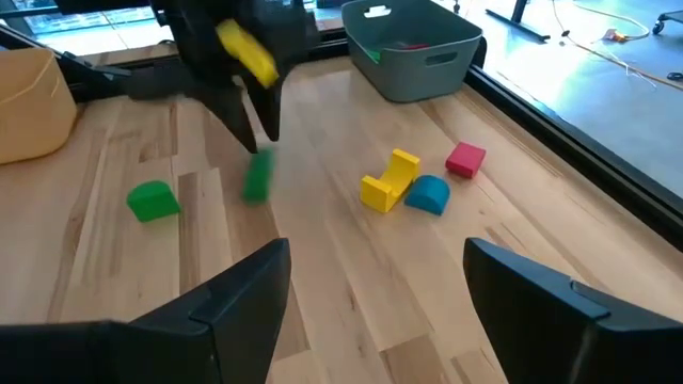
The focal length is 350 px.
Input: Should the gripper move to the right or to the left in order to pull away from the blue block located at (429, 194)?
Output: Left.
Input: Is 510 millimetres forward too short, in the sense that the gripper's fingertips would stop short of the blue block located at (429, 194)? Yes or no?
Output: No.
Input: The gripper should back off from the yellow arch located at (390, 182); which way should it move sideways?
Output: Left.
